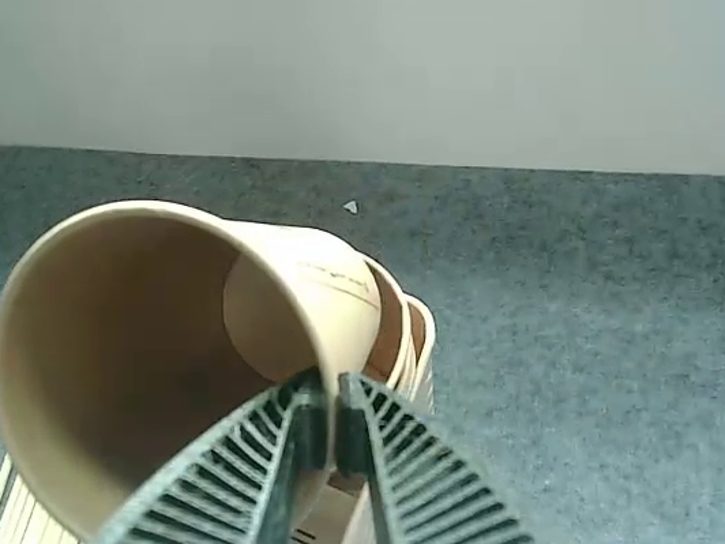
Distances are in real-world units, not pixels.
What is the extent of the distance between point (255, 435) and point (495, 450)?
0.286 metres

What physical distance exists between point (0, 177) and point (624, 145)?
0.534 meters

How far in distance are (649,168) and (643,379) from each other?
16.2cm

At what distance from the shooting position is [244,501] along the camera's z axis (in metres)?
0.092

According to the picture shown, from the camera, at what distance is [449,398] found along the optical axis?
384 millimetres

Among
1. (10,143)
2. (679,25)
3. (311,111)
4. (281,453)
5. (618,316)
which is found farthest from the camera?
(10,143)

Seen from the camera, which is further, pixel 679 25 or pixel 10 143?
pixel 10 143

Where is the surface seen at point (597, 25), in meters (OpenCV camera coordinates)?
(0.135, -0.142, 0.350)

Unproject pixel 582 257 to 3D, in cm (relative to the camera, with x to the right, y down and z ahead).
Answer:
(15.2, -1.0, 42.1)

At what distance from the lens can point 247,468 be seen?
0.097 meters

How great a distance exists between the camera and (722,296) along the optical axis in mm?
389

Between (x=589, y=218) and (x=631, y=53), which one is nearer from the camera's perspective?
(x=631, y=53)

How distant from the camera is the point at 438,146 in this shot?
456 millimetres

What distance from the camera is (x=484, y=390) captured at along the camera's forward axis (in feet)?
1.257

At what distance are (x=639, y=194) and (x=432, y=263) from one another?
158 millimetres

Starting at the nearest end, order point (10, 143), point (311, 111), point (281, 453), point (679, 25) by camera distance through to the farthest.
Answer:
point (281, 453), point (679, 25), point (311, 111), point (10, 143)

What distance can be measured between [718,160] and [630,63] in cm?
11.4

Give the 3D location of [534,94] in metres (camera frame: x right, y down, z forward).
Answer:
(0.113, -0.117, 0.401)

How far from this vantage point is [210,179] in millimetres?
519

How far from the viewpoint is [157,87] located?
0.450 m

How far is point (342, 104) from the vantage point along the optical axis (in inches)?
17.13

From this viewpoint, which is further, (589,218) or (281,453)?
(589,218)

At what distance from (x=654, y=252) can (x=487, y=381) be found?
147 mm
